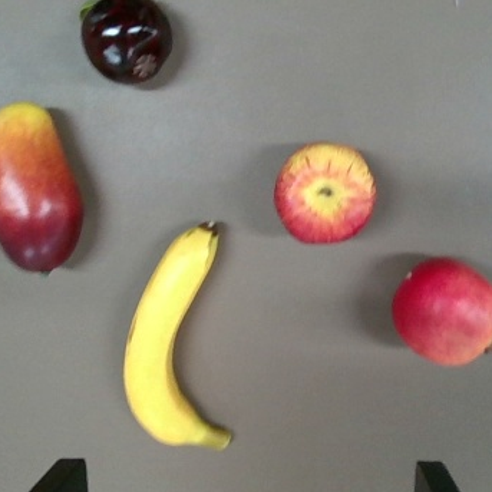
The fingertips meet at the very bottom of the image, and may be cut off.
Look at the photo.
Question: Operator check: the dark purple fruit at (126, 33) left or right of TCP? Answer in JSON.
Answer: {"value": "left"}

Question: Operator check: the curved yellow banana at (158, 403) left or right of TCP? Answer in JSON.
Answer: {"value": "left"}

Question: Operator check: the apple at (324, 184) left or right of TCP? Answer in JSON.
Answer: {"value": "right"}

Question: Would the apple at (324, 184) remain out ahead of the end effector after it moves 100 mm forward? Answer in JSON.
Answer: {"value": true}

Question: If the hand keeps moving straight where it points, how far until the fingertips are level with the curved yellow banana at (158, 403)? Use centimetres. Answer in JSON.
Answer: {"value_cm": 27.0}

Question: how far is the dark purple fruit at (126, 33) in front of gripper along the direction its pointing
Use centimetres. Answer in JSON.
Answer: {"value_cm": 21.5}

